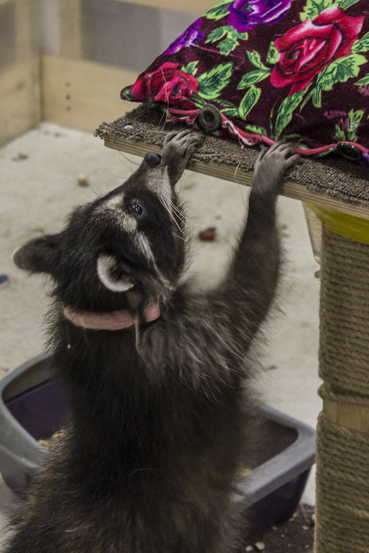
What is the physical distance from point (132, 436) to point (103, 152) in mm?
3468

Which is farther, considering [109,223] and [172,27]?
[172,27]

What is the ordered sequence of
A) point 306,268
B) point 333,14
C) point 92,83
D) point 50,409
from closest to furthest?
point 333,14, point 50,409, point 306,268, point 92,83

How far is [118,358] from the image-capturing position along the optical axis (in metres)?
1.93

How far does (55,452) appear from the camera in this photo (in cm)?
233

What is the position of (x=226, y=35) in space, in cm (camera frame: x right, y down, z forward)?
(11, -66, 209)

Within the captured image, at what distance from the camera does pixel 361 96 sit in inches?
69.6

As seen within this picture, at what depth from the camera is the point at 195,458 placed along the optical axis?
201 centimetres

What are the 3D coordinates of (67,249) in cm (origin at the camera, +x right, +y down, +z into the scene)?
(-30, -7, 199)

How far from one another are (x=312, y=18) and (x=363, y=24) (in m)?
0.17

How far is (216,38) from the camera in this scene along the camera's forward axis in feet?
6.86

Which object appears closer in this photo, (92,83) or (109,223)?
(109,223)

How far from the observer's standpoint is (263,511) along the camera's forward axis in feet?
8.96

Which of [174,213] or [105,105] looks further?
[105,105]

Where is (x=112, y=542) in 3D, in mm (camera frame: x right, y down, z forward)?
(-184, 681, 1960)

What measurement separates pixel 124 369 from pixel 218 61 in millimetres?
853

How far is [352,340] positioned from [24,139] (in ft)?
12.6

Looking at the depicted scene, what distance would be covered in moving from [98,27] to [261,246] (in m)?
3.58

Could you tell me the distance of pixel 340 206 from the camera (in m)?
1.74

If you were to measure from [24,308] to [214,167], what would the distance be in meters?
2.18

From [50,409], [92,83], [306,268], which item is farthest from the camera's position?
[92,83]

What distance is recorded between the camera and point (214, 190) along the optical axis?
481 centimetres

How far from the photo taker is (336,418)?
216 centimetres
